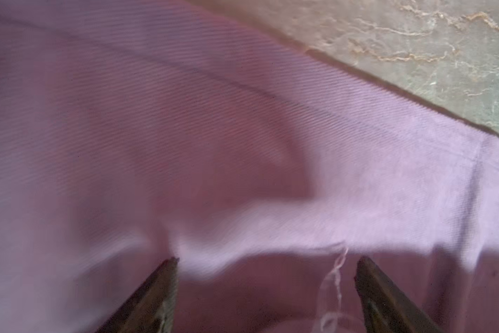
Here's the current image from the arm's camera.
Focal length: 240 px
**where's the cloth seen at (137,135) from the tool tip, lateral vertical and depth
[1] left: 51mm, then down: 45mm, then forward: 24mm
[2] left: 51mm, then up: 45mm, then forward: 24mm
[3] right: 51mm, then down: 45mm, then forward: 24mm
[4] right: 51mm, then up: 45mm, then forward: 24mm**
2

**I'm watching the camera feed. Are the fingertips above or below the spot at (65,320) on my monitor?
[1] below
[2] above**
2

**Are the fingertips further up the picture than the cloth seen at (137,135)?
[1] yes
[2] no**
2

